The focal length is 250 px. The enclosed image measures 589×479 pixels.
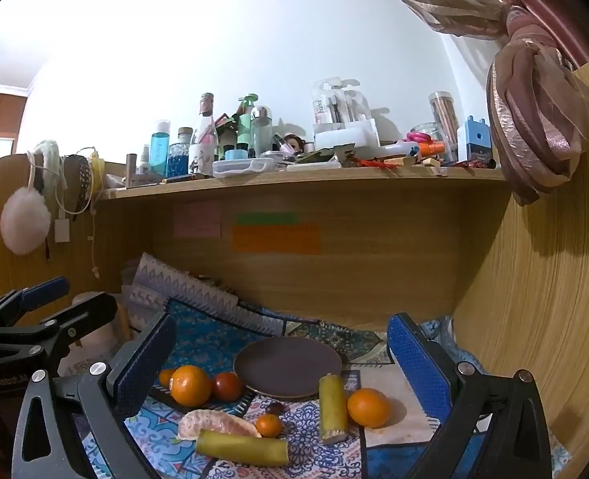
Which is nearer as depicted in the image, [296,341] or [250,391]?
[250,391]

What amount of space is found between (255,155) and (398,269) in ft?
1.213

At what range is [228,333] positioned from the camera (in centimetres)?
49.6

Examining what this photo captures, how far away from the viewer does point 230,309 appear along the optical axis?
50.9 centimetres

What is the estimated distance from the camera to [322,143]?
1.135ft

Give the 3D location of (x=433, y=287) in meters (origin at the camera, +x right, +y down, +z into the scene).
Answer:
(0.310, 0.104, 0.483)

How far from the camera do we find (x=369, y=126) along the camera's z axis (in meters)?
0.433

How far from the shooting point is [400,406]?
11.50 inches

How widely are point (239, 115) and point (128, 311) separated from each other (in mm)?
486

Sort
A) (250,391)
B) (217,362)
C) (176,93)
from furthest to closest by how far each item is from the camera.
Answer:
(176,93)
(217,362)
(250,391)

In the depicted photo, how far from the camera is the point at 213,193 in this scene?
422mm

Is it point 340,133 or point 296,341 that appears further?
point 296,341

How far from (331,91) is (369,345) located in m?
0.546

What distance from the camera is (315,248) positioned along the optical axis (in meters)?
0.538

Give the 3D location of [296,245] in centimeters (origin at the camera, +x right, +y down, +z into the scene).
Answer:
(0.4, 1.4, 54.6)

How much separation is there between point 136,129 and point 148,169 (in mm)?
338

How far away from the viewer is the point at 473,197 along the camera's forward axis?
1.265ft

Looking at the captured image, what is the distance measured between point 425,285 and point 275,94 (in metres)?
0.560

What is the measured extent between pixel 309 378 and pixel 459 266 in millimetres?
385

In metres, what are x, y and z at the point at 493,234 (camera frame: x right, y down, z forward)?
(0.328, -0.010, 0.312)

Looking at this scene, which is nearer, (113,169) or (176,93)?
(113,169)

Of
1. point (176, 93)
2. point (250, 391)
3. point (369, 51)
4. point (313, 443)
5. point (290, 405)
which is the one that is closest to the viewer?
point (313, 443)

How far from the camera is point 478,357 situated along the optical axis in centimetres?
31.3
